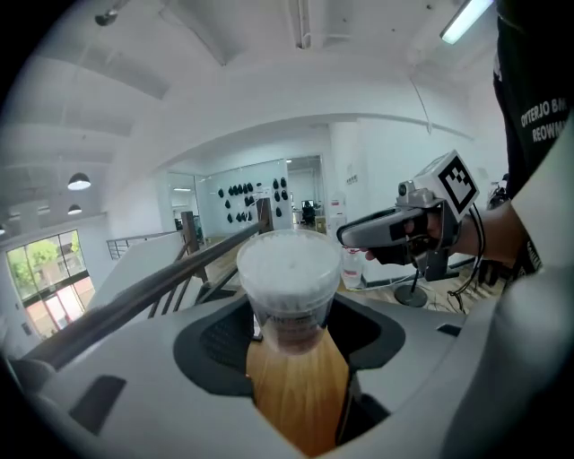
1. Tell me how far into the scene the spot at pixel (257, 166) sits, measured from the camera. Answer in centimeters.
Roughly 334.4 cm.
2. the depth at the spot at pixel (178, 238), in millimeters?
Roughly 1772 mm.
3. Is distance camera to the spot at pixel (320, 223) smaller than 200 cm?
No.
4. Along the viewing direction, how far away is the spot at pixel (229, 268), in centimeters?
Roughly 271.4 cm.
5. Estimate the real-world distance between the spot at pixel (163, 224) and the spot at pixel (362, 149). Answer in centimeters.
Roughly 374.5 cm.
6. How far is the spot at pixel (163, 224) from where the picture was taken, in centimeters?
Roughly 229.2 cm.
